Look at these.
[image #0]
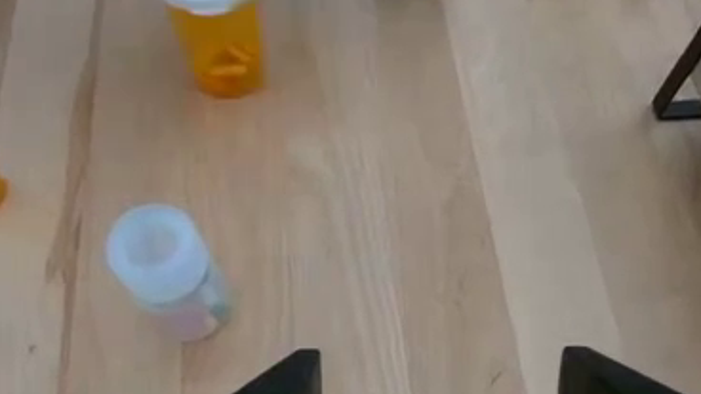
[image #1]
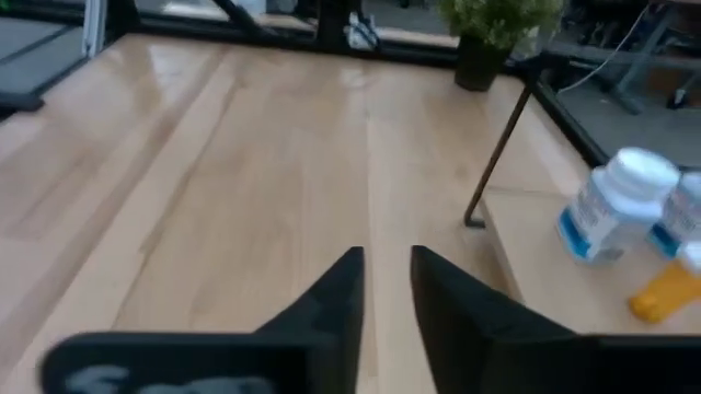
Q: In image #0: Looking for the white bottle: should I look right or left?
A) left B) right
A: A
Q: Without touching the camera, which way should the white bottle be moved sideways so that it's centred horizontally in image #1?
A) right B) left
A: B
